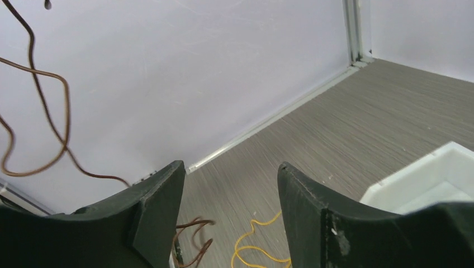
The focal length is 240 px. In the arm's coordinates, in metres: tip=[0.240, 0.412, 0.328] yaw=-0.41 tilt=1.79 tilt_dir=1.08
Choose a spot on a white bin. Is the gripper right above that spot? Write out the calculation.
White bin: pixel (435, 181)
Going straight down, the gripper lands: below the image
Gap right in the image ≈ 0.232 m
Gap up in the image ≈ 0.150 m
Image right, in the arm's axes = (cos(yaw), sin(yaw)) = (cos(-0.41), sin(-0.41)) = (0.917, -0.399)
Image up, in the arm's axes = (-sin(yaw), cos(yaw)) = (0.399, 0.917)
Move = gap right × image right + gap up × image up = 0.232 × (0.917, -0.399) + 0.150 × (0.399, 0.917) = (0.273, 0.045) m
Target = tip + move = (0.240, 0.412) + (0.273, 0.045) = (0.513, 0.457) m
Length of the move = √(0.273² + 0.045²) = 0.277 m
Lined up (within 0.02 m)? 0.277 ≥ 0.02, so no
